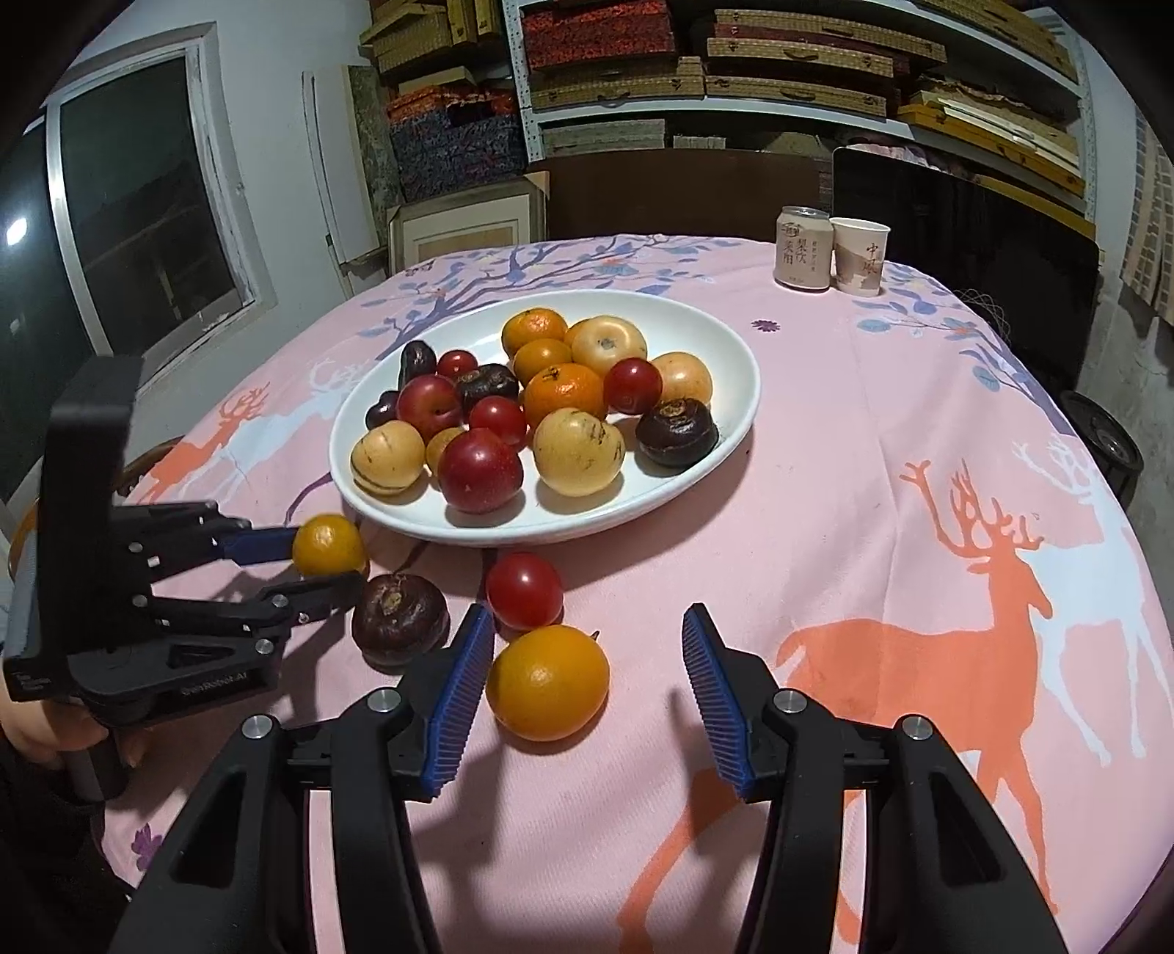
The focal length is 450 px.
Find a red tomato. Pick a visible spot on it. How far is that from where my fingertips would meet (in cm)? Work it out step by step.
Where the fingertips would meet: pixel (594, 624), depth ≈ 12.9 cm
Red tomato: pixel (523, 591), depth ≈ 16.1 cm
Forward = object depth − fingertip depth = 16.1 − 12.9 = 3.2 cm
Right of the fingertips ≈ -2.5 cm
Down from the fingertips ≈ -0.3 cm
Straight-line distance = √(forward² + right² + down²) = √(3.2² + (-2.5)² + (-0.3)²) = 4.1 cm
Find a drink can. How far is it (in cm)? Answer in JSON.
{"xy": [804, 246], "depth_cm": 38.3}
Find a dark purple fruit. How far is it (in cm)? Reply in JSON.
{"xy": [400, 621], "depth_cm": 15.9}
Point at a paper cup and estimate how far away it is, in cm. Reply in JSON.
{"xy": [861, 255], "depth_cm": 37.2}
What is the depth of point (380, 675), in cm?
16.2
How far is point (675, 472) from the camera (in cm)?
21.4
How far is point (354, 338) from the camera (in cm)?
44.1
